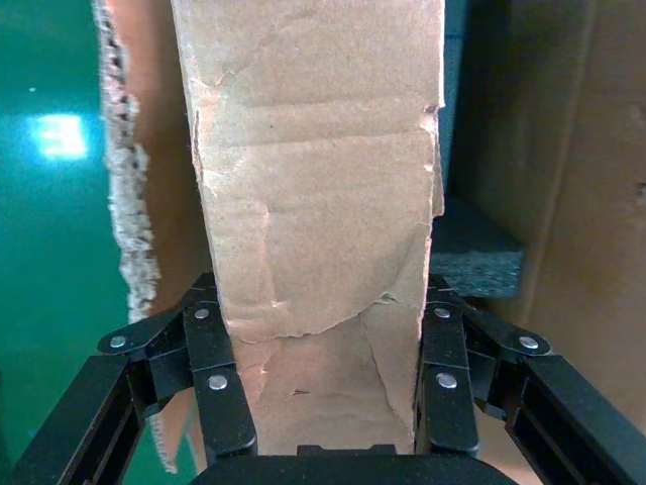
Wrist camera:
between the spot at (636, 38) and the spot at (151, 301) which is further from camera
Farther: the spot at (636, 38)

Could you estimate how far the spot at (176, 140) is from the camera?
Roughly 9.5 inches from the viewpoint.

Between the spot at (509, 121) and the spot at (639, 119), what's the distance?
Estimated: 5.8 inches.

